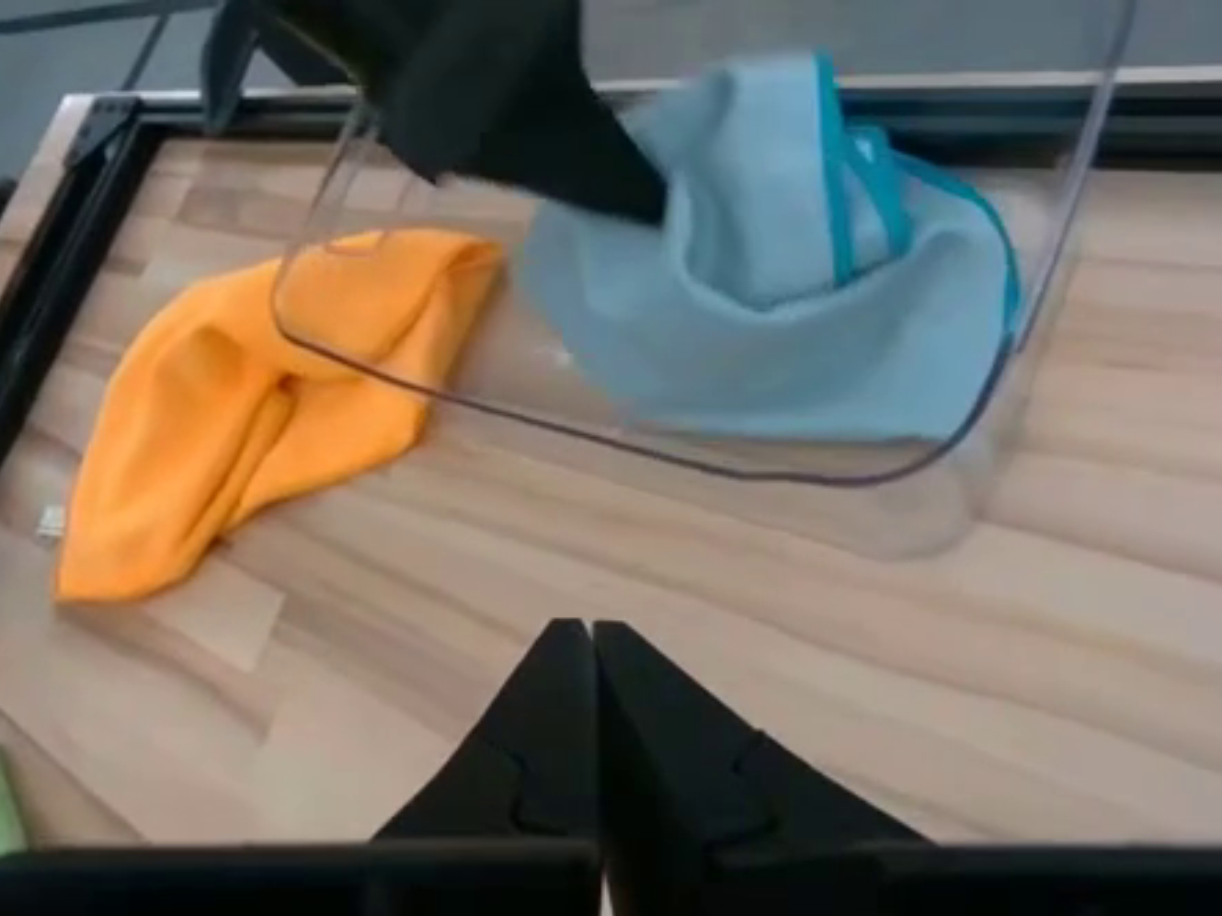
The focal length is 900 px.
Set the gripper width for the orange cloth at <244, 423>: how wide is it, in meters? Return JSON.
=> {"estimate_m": 0.123}
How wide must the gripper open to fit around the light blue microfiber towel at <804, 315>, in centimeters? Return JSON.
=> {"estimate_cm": 12.4}
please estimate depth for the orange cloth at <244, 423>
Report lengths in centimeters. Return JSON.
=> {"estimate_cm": 46.2}
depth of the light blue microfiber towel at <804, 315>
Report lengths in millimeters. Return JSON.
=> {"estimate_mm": 291}
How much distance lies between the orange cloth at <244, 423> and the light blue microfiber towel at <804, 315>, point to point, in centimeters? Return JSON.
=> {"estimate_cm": 29.1}
